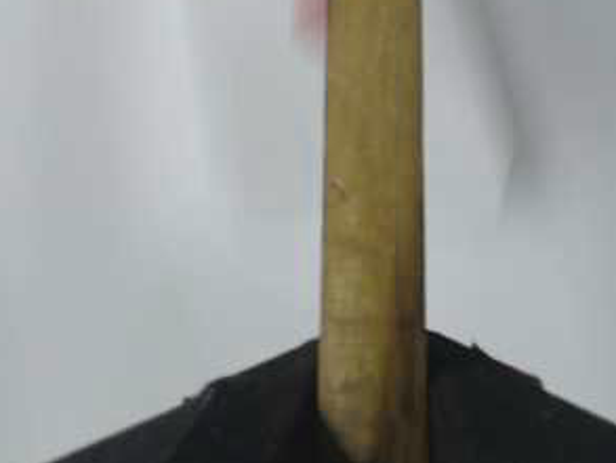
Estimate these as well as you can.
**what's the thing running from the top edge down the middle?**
a yellowish-brown, wood-like stick

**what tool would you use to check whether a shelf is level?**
a spirit level

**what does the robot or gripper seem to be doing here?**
probably holding or gripping a stick

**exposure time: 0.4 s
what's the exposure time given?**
0.4 s

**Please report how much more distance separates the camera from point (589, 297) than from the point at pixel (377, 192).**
18.0 cm.

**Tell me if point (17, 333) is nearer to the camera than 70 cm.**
Yes.

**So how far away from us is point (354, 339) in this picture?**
13.0 cm.

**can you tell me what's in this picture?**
a yellowish-brown, wood-like stick stands upright between dark black shapes at the bottom, against a blurry pale grey background.

